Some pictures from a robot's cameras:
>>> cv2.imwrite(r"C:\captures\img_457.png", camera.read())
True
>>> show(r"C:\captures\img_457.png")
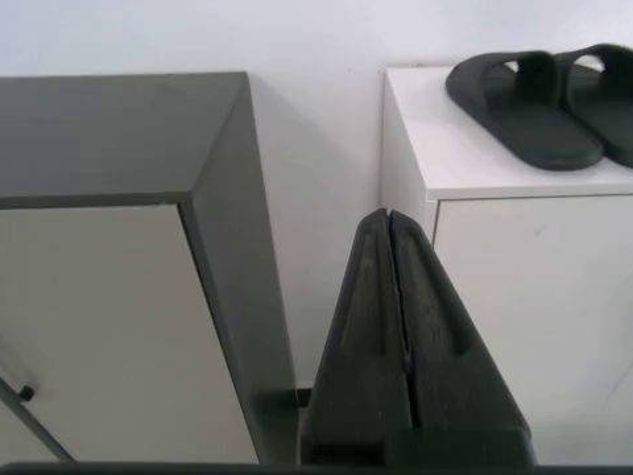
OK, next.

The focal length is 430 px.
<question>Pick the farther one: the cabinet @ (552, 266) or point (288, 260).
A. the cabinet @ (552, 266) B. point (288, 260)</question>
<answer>B</answer>
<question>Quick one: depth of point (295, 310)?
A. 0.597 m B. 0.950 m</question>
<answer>B</answer>
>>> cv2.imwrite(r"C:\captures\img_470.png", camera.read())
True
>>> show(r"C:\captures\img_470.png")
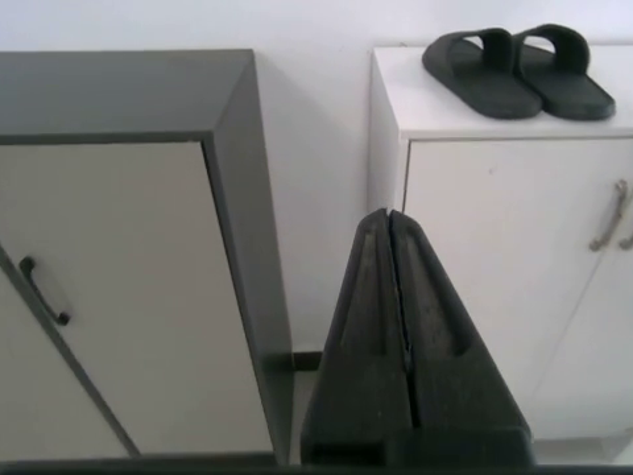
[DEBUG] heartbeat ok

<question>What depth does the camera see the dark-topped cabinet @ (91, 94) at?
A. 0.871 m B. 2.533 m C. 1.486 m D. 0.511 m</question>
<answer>D</answer>
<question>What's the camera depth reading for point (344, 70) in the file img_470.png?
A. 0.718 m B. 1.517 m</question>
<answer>A</answer>
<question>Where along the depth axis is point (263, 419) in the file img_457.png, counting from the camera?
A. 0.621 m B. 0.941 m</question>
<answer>A</answer>
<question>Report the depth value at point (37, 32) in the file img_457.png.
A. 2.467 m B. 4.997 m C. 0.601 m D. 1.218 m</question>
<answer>C</answer>
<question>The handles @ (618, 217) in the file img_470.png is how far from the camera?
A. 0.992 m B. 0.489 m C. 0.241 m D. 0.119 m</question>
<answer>B</answer>
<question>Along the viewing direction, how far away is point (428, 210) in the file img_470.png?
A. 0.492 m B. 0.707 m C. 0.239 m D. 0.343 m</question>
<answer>A</answer>
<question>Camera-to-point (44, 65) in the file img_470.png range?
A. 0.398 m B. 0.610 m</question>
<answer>B</answer>
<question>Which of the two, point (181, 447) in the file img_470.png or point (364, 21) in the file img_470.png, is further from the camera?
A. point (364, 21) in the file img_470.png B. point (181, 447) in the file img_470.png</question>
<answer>B</answer>
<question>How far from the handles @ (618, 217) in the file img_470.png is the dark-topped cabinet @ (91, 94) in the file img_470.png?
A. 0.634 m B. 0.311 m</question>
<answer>A</answer>
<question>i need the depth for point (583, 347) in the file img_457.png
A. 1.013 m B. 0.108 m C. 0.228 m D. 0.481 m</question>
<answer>D</answer>
